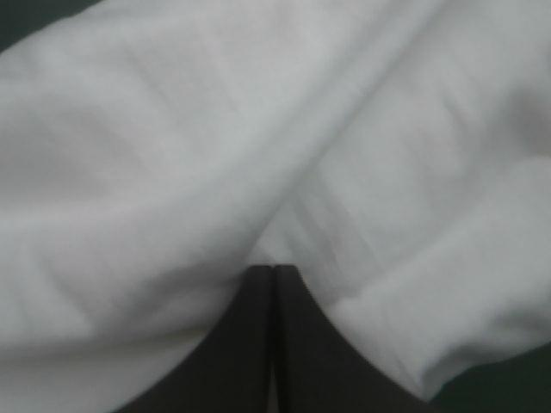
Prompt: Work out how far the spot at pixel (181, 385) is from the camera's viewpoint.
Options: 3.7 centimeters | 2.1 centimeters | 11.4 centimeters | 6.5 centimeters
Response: 6.5 centimeters

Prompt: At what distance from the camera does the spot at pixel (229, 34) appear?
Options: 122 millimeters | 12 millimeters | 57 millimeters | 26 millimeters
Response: 122 millimeters

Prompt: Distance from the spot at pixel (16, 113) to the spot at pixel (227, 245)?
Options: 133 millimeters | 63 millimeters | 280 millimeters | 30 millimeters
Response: 63 millimeters

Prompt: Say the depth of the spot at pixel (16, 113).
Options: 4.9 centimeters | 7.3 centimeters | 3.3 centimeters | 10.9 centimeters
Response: 10.9 centimeters

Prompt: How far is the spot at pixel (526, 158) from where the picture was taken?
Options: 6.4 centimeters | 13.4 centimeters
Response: 13.4 centimeters

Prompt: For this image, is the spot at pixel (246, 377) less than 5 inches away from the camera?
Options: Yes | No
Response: Yes

